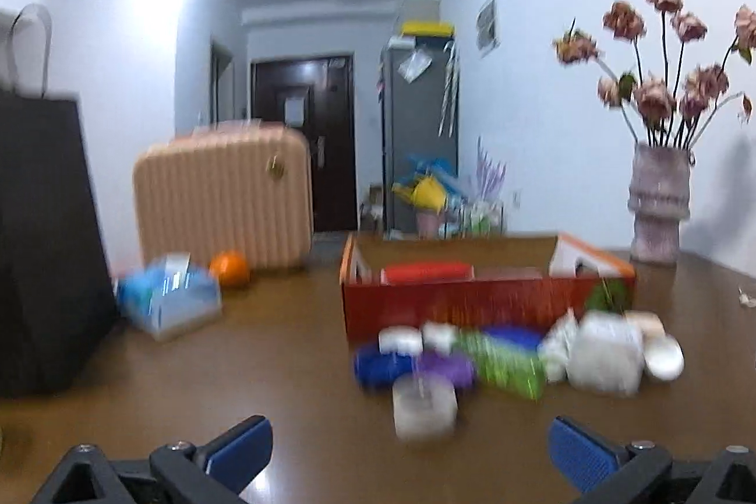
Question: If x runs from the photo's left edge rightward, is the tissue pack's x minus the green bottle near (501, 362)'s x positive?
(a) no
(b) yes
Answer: a

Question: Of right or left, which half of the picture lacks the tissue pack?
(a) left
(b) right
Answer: b

